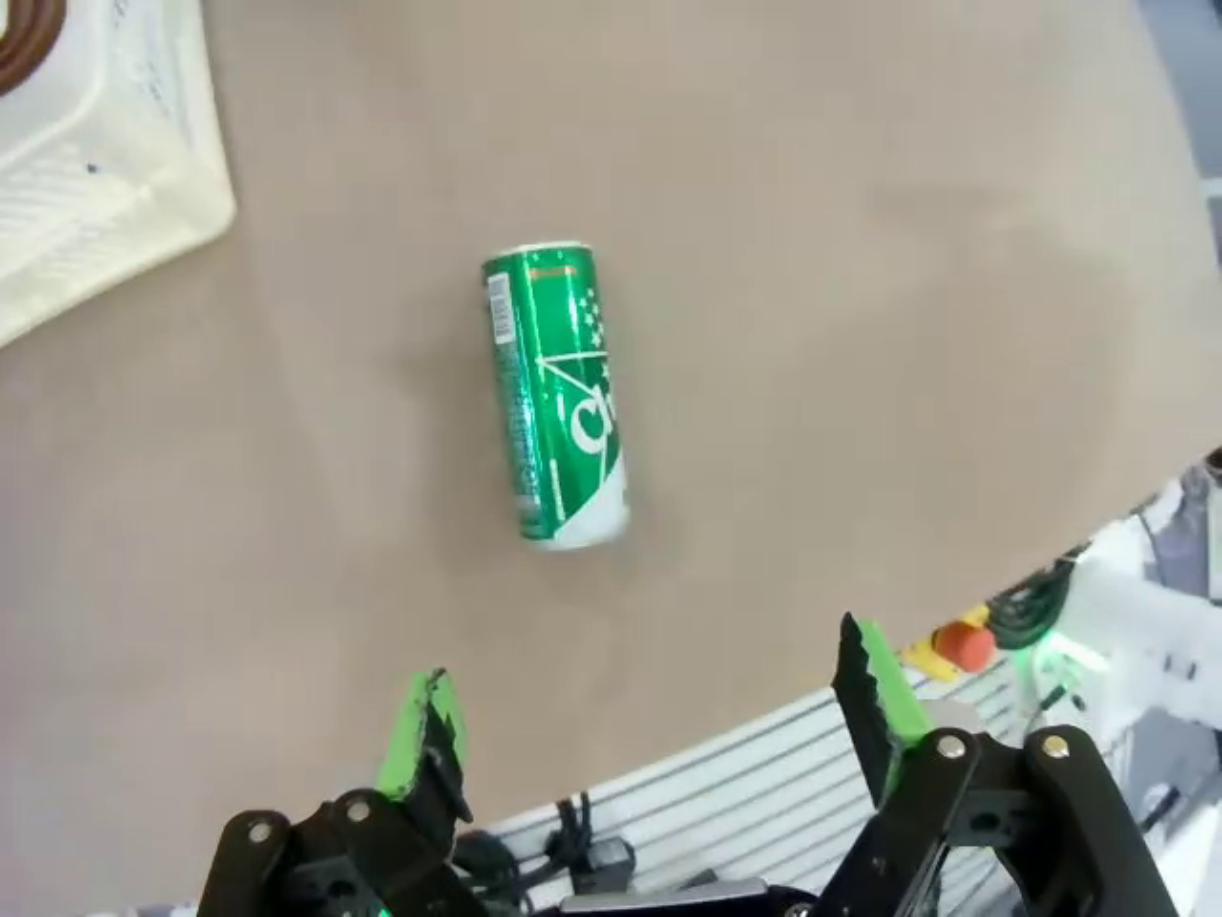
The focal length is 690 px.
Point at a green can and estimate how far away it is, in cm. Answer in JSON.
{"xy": [556, 392], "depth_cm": 29.4}
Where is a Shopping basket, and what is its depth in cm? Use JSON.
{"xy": [96, 172], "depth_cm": 17.2}
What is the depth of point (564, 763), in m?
0.363
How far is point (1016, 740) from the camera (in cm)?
61.6
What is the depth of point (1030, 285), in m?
0.414
